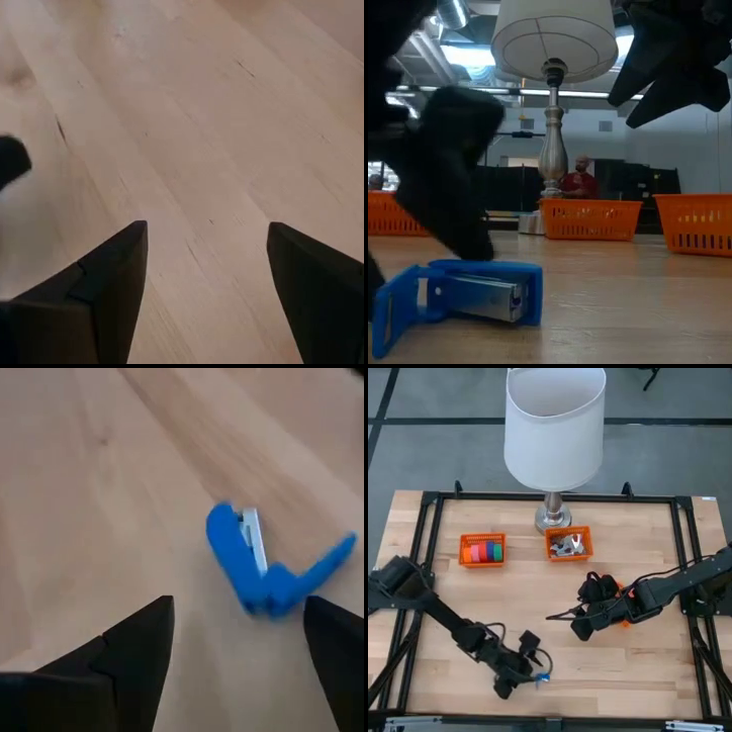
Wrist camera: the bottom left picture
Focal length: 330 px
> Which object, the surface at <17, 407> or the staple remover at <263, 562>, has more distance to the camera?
I think the surface at <17, 407>.
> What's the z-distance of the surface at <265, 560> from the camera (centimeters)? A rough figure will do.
Roughly 13 centimeters.
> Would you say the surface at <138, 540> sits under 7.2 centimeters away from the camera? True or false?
False
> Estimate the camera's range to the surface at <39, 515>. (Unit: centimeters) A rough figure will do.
Looks like 18 centimeters.
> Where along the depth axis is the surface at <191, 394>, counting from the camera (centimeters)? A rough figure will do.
19 centimeters, roughly.
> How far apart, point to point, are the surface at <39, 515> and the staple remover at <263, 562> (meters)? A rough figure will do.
roughly 0.12 meters
